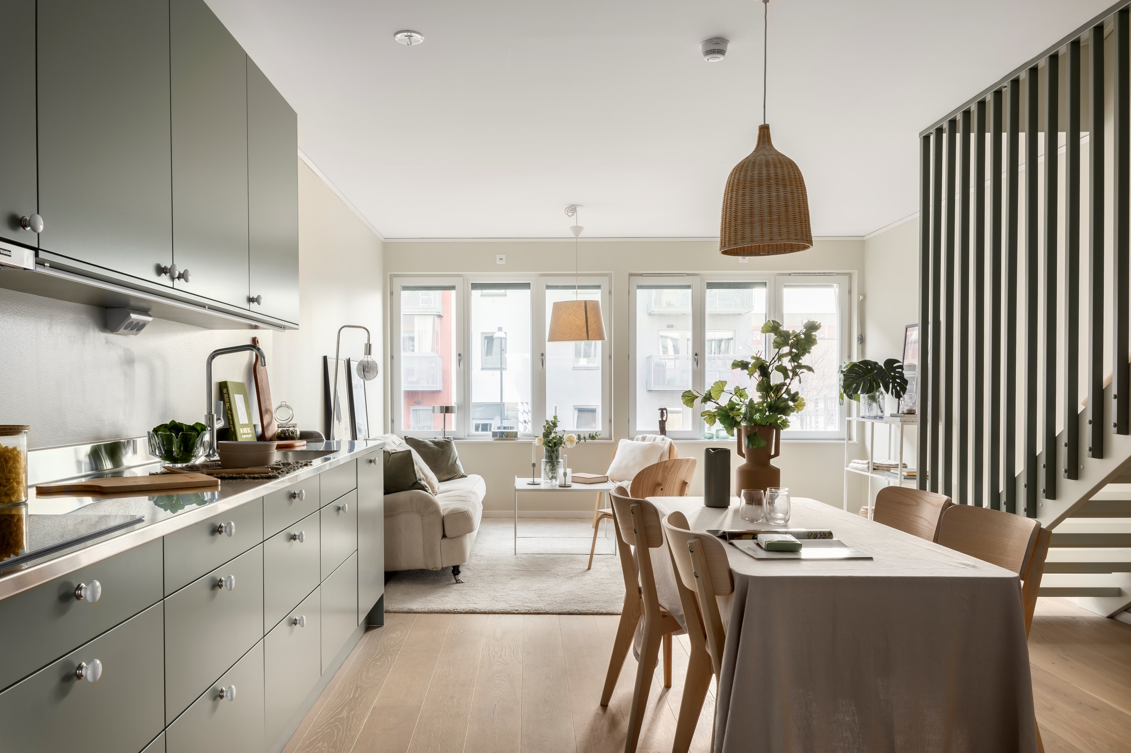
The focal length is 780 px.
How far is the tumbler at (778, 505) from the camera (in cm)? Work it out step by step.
Edge pixels: (777, 487), (777, 524)
Real span ≈ 11.7 cm
Span in pixels = 524 − 487 = 37 px
Depth = focal length × real span / span in pixels = 780 × 11.7 / 37 = 246.6 cm
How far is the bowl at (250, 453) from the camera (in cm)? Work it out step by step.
Edge pixels: (218, 454), (275, 454)
Real span ≈ 19.2 cm
Span in pixels = 275 − 218 = 57 px
Depth = focal length × real span / span in pixels = 780 × 19.2 / 57 = 262.7 cm
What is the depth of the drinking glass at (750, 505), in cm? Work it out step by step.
Edge pixels: (752, 489), (752, 522)
Real span ≈ 11.1 cm
Span in pixels = 522 − 489 = 33 px
Depth = focal length × real span / span in pixels = 780 × 11.1 / 33 = 262.4 cm
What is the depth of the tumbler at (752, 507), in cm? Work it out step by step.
Edge pixels: (752, 489), (752, 522)
Real span ≈ 11.1 cm
Span in pixels = 522 − 489 = 33 px
Depth = focal length × real span / span in pixels = 780 × 11.1 / 33 = 262.4 cm
